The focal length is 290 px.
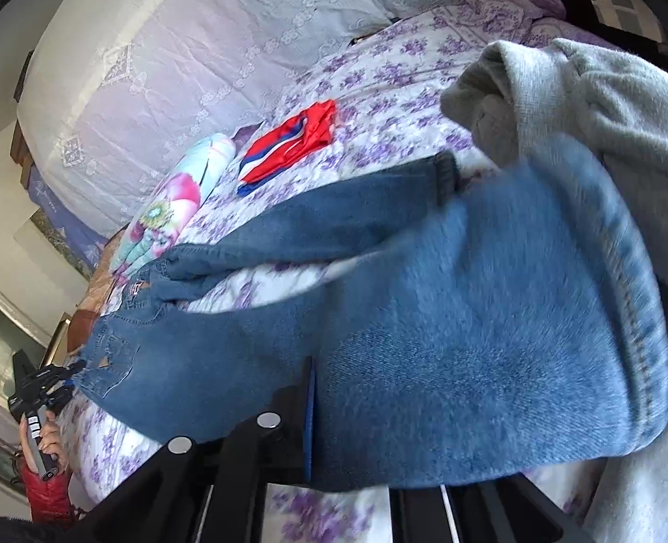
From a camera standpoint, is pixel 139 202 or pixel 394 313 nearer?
pixel 394 313

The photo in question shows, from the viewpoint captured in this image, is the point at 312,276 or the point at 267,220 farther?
the point at 267,220

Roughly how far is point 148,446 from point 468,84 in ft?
1.47

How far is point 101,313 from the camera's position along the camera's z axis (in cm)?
72.2

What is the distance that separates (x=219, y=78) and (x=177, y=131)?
249 mm

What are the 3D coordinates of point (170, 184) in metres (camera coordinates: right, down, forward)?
(-0.422, -0.235, 0.641)

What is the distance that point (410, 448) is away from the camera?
0.227 ft

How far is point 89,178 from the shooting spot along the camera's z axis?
0.85 metres

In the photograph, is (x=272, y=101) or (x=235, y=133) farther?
(x=235, y=133)

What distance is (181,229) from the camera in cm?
61.3

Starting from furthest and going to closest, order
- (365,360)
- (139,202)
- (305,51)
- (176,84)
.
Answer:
(139,202) > (176,84) > (305,51) > (365,360)

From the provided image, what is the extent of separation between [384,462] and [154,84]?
3.443 ft

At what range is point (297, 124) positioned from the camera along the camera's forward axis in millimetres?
554

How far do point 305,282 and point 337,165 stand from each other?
0.21 m

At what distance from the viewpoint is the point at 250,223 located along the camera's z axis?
33.5 cm

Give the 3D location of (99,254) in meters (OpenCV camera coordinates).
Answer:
(-1.375, -0.130, 1.286)

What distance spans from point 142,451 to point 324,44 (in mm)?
848

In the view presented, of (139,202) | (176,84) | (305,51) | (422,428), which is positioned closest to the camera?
(422,428)

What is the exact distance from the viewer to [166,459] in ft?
0.19

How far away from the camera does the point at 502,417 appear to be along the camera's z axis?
6.5 centimetres

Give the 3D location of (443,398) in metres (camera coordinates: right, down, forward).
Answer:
(0.034, 0.038, 0.078)

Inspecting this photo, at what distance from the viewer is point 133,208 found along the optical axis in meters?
1.02

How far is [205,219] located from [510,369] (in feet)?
2.18
